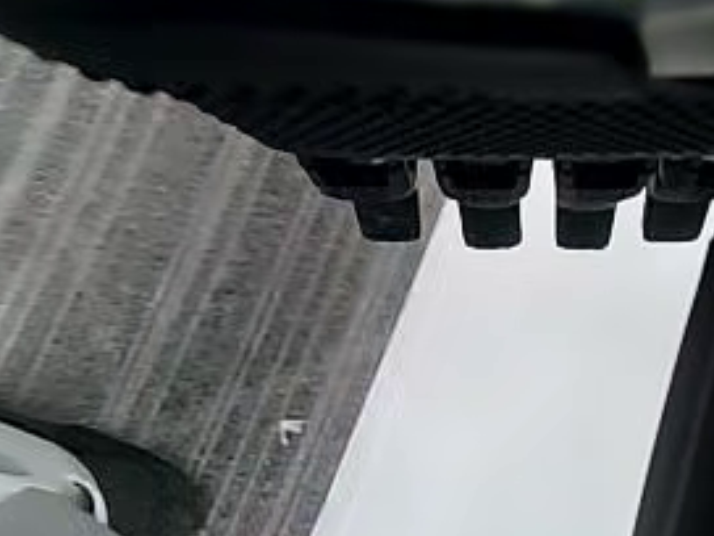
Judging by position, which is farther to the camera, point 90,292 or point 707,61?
point 90,292

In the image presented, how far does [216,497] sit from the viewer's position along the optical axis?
0.606 meters

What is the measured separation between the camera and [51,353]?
0.600 m

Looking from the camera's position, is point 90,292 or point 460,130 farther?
point 90,292

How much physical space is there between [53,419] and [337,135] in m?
0.569

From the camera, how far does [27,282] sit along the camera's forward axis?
60.5 cm

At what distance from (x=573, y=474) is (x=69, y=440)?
41.1cm

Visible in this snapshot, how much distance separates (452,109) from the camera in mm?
64

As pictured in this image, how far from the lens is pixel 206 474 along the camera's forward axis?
60.7 cm

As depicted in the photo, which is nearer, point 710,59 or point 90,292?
point 710,59

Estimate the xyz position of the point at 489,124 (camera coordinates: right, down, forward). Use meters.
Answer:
(0.011, -0.012, 0.066)

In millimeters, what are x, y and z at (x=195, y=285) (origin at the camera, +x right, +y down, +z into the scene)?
(-117, 15, 629)

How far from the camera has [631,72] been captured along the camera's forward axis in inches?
2.10

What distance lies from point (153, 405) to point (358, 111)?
57.2 cm

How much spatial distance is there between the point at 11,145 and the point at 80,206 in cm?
5.6

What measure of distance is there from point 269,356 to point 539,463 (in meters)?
0.362

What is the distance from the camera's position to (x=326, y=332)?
0.645 m

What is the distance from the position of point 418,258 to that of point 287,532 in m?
0.245

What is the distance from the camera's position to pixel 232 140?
2.145ft

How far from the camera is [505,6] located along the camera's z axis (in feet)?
0.166

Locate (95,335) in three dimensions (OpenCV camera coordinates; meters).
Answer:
(-0.181, 0.050, 0.608)
